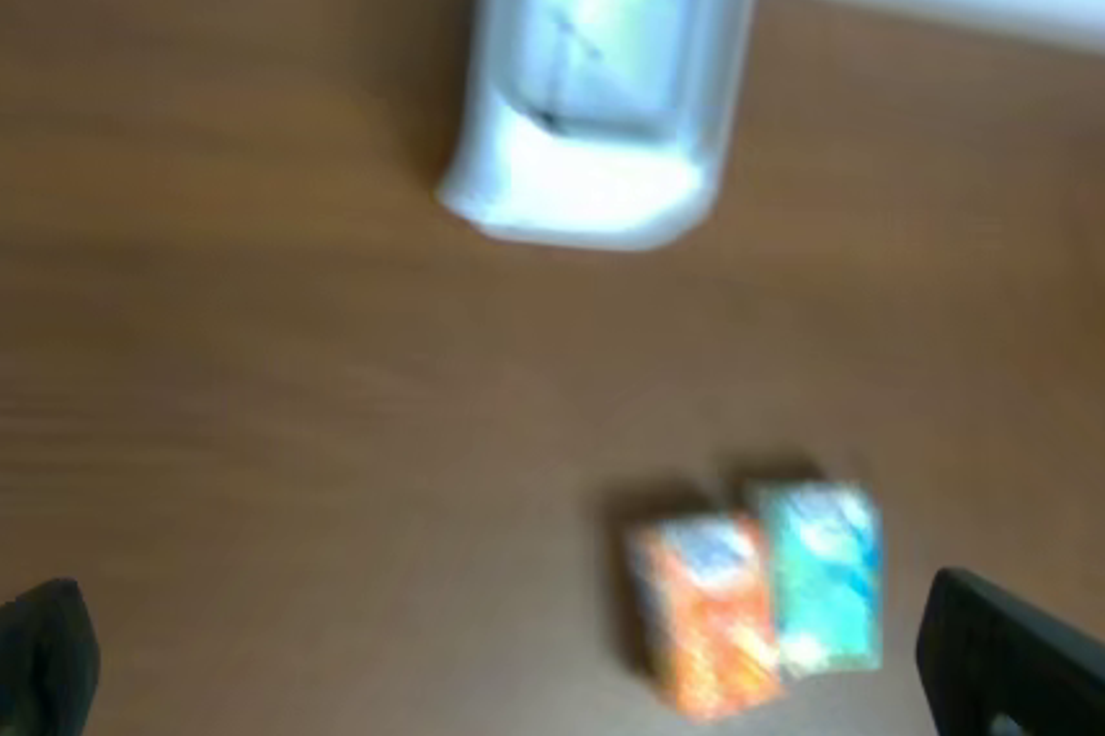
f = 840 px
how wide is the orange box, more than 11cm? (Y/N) N
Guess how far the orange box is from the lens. 35.2cm
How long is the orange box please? 8.5cm
